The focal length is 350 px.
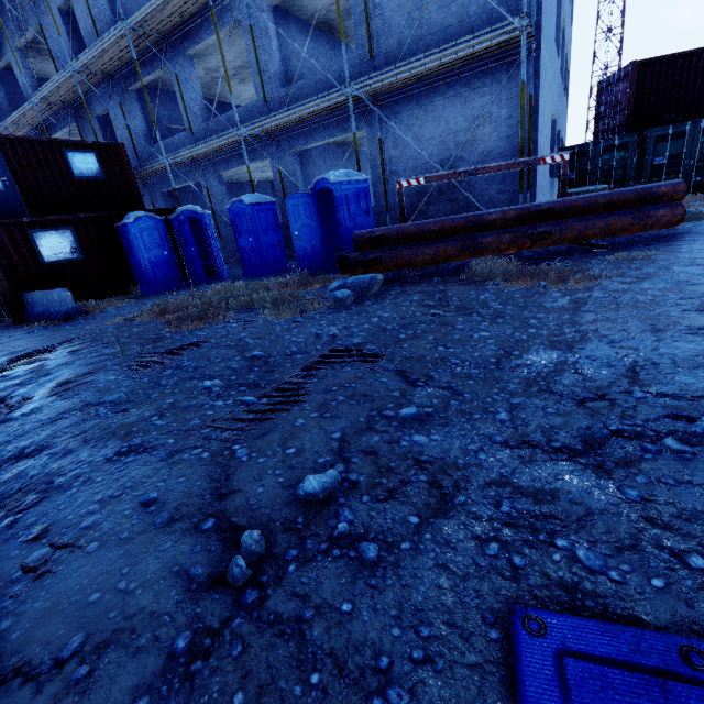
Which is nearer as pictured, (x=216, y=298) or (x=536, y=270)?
(x=536, y=270)

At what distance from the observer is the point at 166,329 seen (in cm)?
609

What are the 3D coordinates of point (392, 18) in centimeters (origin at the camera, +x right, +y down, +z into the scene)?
(106, -882, 930)

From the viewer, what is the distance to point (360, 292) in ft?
20.2

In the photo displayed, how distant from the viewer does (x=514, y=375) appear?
9.30 ft

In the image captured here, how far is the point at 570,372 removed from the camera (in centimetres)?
272

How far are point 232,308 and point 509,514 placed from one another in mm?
6246

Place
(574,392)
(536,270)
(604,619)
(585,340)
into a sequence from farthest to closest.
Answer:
(536,270), (585,340), (574,392), (604,619)

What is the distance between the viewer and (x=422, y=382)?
2.93 metres

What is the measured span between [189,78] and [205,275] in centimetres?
766

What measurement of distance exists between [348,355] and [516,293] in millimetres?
2837

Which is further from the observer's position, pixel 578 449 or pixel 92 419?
pixel 92 419

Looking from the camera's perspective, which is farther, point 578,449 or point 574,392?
point 574,392

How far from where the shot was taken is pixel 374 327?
4.50 metres

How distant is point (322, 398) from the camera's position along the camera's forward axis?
9.42 ft

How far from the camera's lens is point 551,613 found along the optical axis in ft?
3.83

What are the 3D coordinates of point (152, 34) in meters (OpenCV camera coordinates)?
(-7.08, -11.25, 12.48)

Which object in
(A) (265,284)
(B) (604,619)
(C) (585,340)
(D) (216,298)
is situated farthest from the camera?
(A) (265,284)

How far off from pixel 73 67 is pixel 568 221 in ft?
60.4

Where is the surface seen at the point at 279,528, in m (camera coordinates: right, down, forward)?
(-0.35, 0.85, 1.70)

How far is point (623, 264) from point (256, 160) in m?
12.3

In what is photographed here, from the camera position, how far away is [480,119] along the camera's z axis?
917cm

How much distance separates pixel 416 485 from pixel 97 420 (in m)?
2.96
